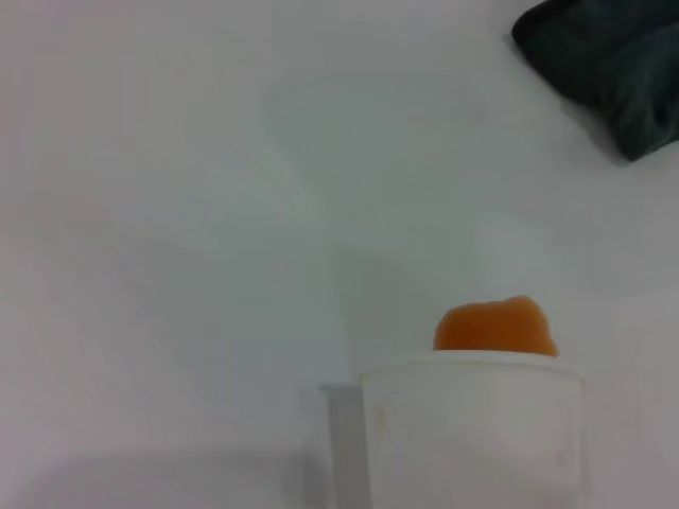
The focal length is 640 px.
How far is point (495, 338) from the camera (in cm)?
25.6
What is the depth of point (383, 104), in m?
0.31
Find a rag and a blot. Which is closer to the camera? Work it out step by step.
Rag: at (610, 64), depth ≈ 29.9 cm
Blot: at (494, 327), depth ≈ 25.8 cm
Compare the depths: 25.8 < 29.9
Closer to the camera: blot
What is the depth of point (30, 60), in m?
0.31
